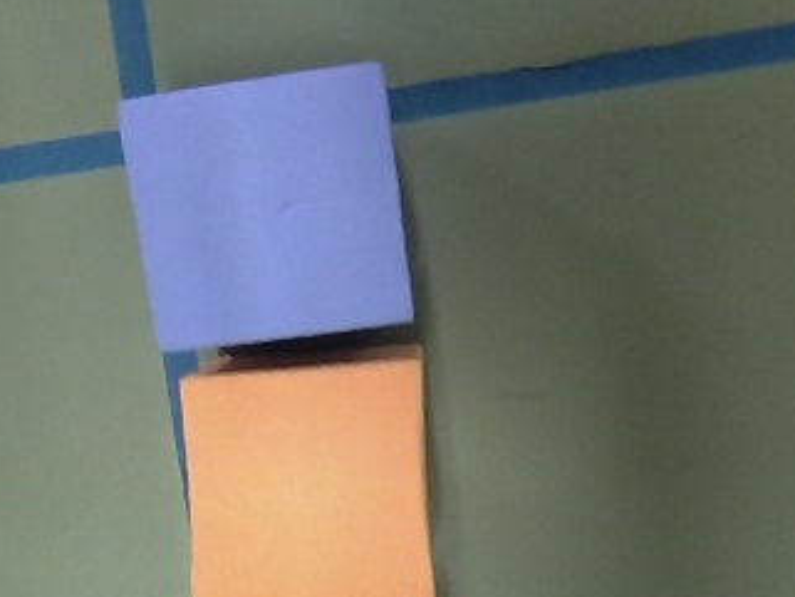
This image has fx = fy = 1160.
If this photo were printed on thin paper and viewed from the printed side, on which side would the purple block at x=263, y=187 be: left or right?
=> Left
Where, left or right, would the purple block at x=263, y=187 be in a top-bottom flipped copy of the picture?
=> Left
